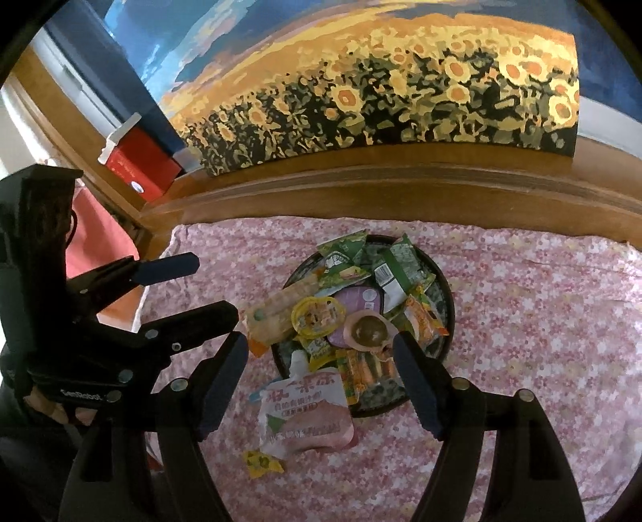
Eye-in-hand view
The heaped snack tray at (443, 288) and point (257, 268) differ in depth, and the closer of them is the heaped snack tray at (443, 288).
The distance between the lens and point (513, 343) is 152 mm.
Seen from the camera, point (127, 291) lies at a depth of 148 mm.
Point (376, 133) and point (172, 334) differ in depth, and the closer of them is point (172, 334).
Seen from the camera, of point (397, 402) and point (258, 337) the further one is point (258, 337).
